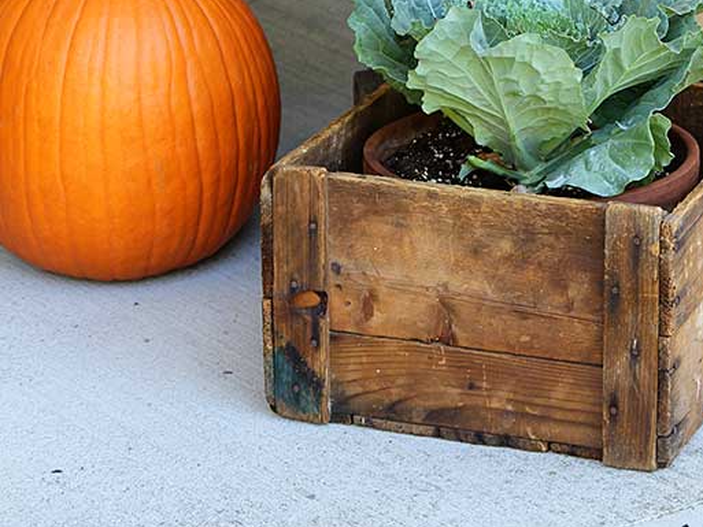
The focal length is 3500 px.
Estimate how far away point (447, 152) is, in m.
2.931
